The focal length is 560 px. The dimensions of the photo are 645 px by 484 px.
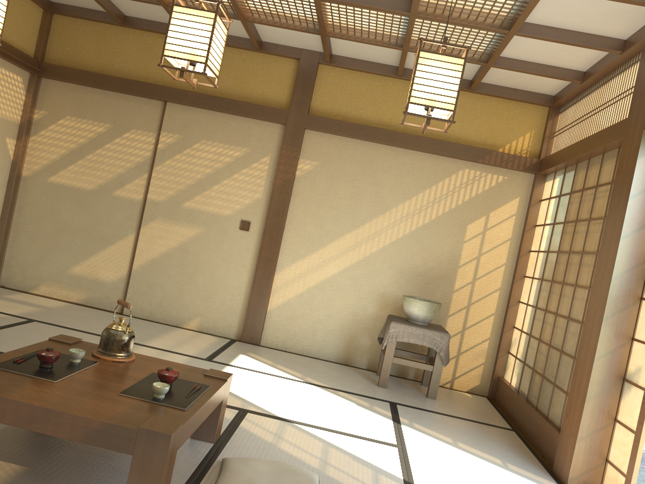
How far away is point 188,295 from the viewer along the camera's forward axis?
5.71m

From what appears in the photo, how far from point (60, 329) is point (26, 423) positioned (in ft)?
8.86

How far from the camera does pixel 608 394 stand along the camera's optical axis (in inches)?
133

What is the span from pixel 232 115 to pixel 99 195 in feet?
5.29

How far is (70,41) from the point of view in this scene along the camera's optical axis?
581 centimetres

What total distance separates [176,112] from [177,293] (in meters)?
1.85

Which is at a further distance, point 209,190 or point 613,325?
point 209,190

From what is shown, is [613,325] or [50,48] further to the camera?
[50,48]

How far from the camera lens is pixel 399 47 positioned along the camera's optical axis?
4771mm

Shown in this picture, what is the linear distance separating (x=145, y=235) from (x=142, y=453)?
394 centimetres

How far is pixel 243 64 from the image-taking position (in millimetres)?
5689

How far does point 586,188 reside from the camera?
430 centimetres

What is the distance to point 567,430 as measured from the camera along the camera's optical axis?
3.54 meters

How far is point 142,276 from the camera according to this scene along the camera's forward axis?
5.75 m

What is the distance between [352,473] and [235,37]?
14.3ft

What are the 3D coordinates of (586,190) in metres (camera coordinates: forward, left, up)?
(4.32, -2.04, 0.40)

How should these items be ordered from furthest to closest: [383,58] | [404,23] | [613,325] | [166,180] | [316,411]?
[166,180] > [383,58] > [404,23] > [316,411] > [613,325]

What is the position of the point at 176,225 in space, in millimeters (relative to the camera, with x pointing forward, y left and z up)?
(5730, 1502, 171)

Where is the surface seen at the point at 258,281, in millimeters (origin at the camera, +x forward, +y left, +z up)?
(5583, 639, -393)

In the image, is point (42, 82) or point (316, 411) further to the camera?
point (42, 82)

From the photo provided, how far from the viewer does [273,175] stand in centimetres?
567

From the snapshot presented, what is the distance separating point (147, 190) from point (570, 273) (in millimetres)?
4065

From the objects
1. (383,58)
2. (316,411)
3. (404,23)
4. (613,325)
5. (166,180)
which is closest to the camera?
(613,325)
